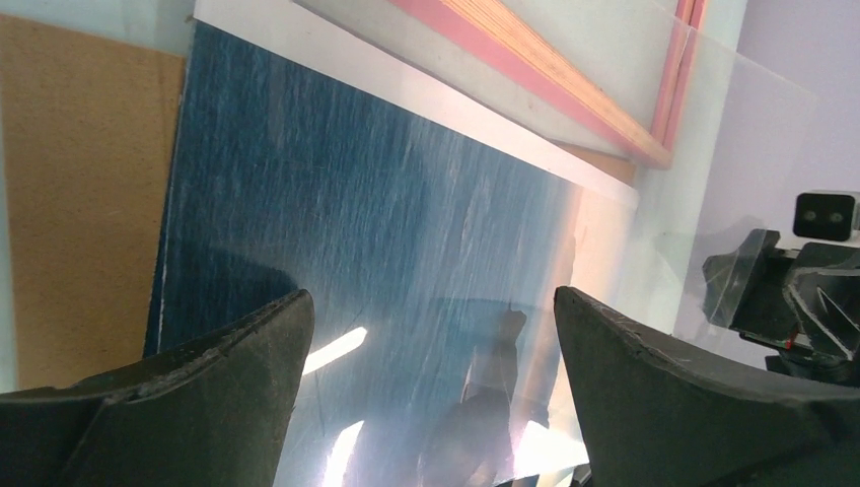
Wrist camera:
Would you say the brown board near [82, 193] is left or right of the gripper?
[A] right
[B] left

[B] left

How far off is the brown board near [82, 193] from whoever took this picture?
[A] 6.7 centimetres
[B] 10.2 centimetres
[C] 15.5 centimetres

[B] 10.2 centimetres

